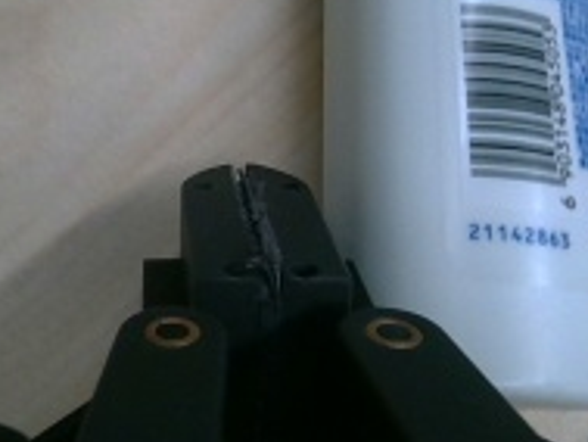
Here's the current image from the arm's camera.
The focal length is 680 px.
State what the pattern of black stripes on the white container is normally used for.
It is a barcode, normally scanned to identify a product.
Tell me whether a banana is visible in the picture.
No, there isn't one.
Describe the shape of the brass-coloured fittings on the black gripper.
They are round rings with a dark centre.
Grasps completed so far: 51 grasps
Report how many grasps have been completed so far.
51 grasps
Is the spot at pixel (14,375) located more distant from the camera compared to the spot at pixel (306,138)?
No.
